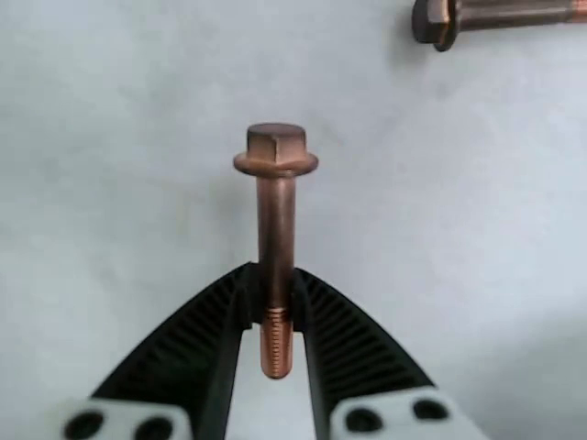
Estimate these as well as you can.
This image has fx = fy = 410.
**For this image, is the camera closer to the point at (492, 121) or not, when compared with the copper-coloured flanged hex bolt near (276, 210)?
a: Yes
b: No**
b: No

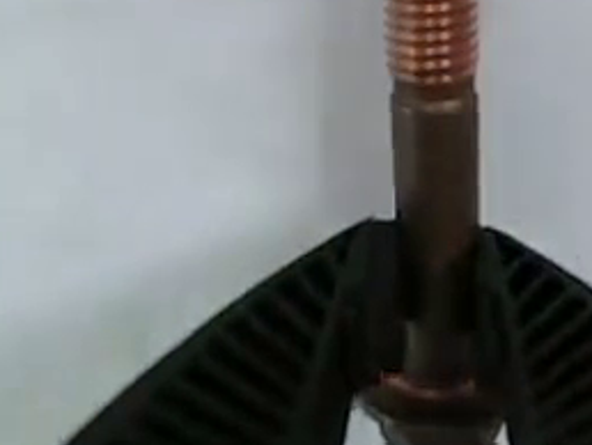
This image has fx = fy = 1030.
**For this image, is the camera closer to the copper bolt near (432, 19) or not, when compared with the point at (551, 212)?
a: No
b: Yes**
b: Yes

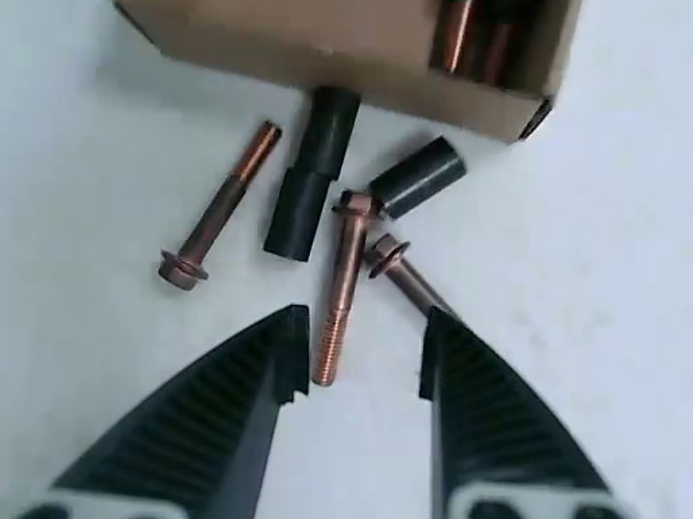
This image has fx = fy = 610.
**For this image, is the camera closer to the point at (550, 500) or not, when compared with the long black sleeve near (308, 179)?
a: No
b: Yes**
b: Yes

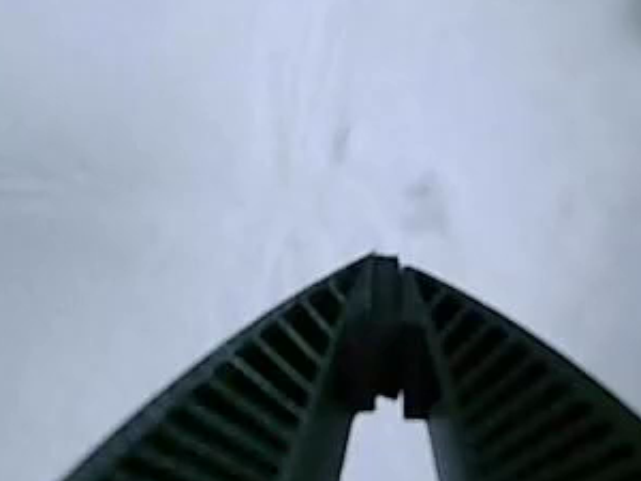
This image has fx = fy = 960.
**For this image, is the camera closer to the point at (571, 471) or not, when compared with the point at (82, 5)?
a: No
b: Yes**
b: Yes

